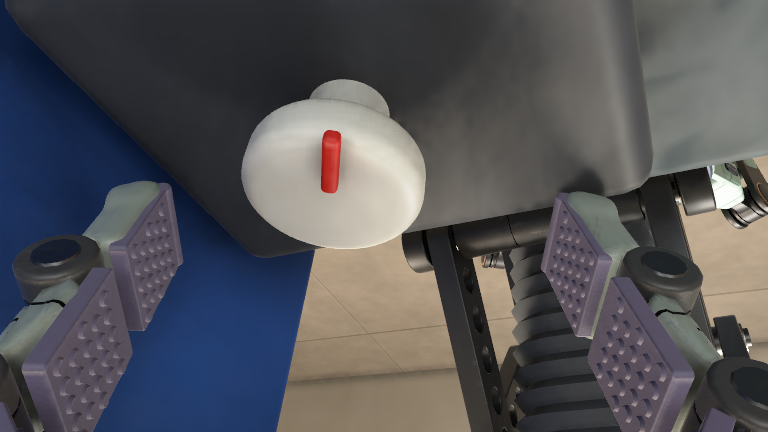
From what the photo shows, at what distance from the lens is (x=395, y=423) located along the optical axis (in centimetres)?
199.8

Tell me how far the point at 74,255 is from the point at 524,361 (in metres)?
0.510

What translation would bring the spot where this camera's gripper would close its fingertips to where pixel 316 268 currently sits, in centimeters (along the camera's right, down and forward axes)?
(-18.2, 13.9, 147.9)

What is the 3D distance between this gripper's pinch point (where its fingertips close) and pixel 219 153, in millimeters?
42

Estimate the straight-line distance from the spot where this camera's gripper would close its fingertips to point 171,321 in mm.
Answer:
65

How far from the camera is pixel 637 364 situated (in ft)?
0.335

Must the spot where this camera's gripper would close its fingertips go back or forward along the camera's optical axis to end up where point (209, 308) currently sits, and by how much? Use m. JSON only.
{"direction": "forward", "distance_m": 0.040}

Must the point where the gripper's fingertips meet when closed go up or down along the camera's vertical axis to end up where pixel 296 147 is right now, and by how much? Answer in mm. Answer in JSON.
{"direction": "up", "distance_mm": 18}

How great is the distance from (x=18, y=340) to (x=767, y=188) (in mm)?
1012

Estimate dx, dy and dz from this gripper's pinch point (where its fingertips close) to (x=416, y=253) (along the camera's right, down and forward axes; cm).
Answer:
(3.4, 2.9, 39.9)

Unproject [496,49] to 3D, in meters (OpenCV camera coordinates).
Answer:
(0.022, -0.032, 0.112)

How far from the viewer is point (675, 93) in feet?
0.558

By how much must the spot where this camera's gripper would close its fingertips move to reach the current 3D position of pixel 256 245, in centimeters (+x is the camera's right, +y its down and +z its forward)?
(-3.3, 0.3, 3.4)

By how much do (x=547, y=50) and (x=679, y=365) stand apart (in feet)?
0.198

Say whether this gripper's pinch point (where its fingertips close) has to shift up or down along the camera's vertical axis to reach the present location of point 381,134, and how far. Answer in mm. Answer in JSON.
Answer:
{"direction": "up", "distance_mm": 20}

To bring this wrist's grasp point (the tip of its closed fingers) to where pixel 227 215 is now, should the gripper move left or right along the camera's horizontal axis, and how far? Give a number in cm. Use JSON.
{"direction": "left", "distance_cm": 3.9}

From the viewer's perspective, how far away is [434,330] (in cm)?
183.3

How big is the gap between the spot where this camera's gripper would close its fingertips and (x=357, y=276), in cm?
150.0

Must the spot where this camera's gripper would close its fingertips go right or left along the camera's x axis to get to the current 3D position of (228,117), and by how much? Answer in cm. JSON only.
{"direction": "left", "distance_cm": 3.1}

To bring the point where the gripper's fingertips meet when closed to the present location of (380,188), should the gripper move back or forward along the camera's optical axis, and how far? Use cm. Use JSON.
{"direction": "back", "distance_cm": 3.2}
